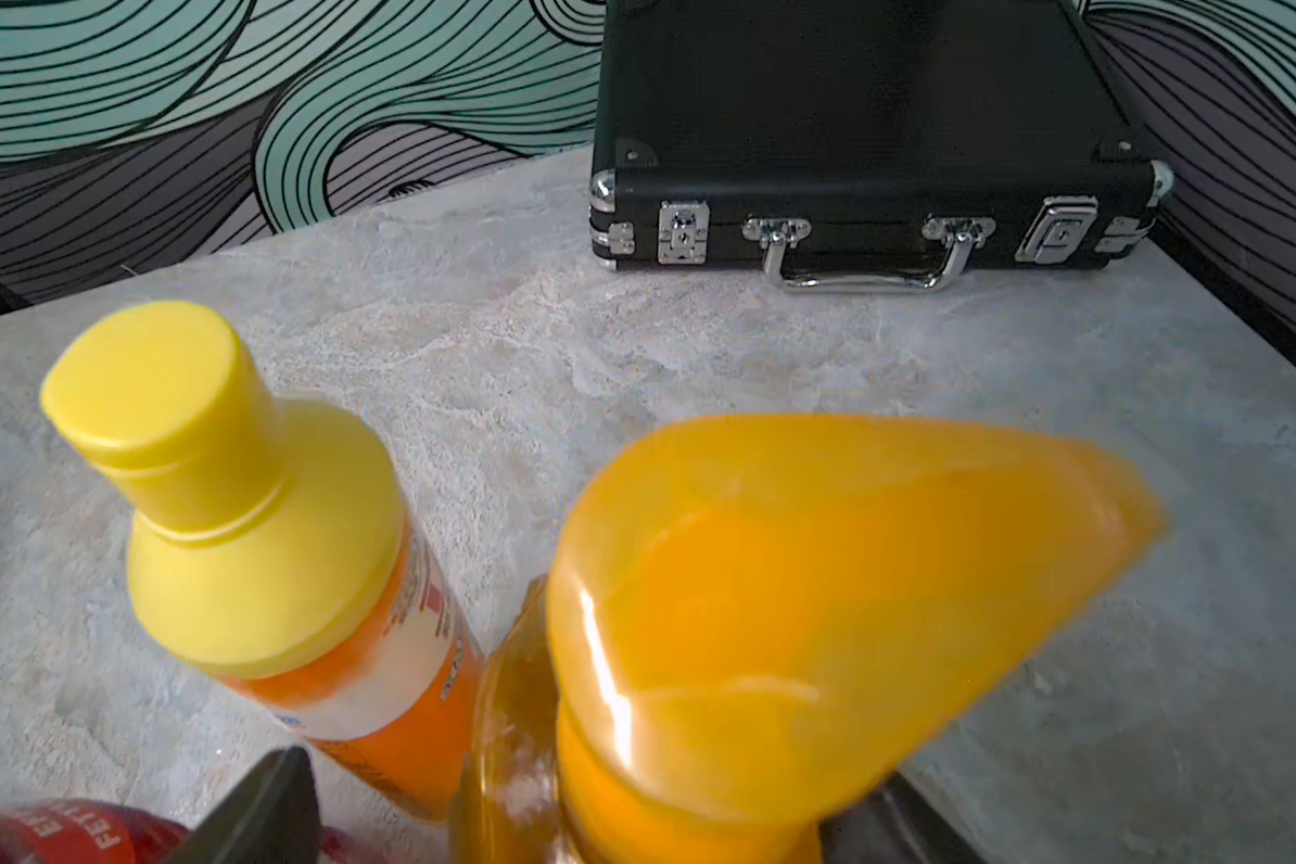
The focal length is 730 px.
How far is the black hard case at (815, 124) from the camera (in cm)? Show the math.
Actual size ≈ 29.0 cm
Edges: (596, 129), (1138, 119)
Apparent size = sqrt((1138 - 596)^2 + (129 - 119)^2) = 542 px
Distance from the camera = focal length * actual size / apparent size = 730 * 29.0 / 542 = 39.1 cm
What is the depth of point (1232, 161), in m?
0.414
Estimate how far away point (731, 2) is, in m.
0.495
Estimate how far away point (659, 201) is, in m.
0.404
